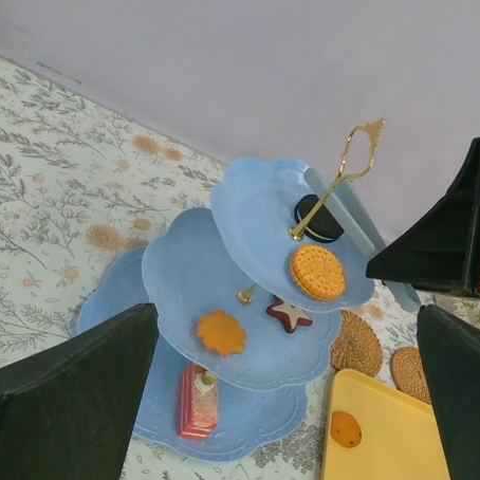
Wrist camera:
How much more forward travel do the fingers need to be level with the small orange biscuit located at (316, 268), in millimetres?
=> 137 mm
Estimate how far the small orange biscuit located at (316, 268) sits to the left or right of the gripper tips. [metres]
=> right: 0.019 m
